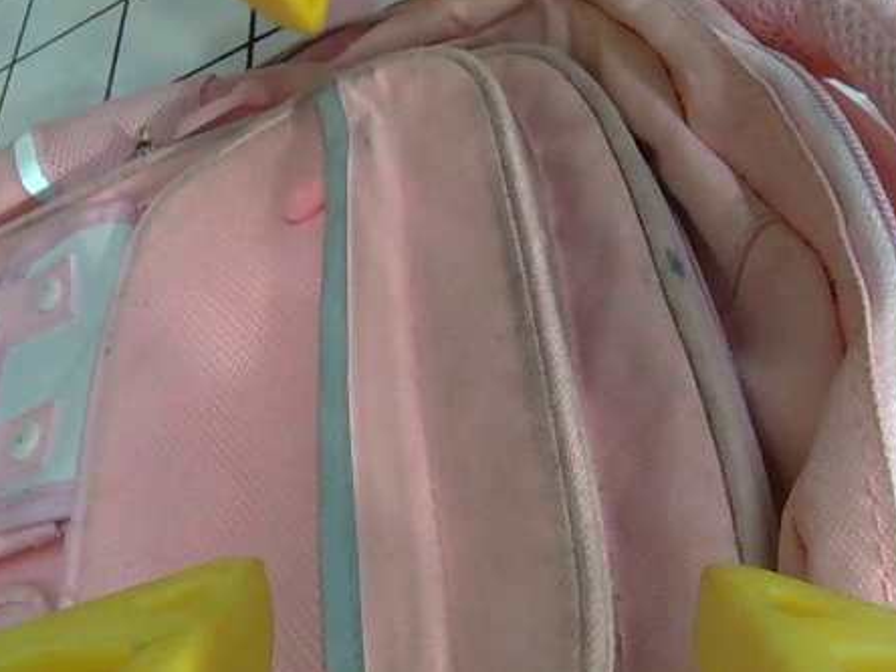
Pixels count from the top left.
How far are the tips of the gripper jaws from the bag at (x=580, y=285), in inches? No need to be exact. Say it as you would aloud. Answer: Four inches
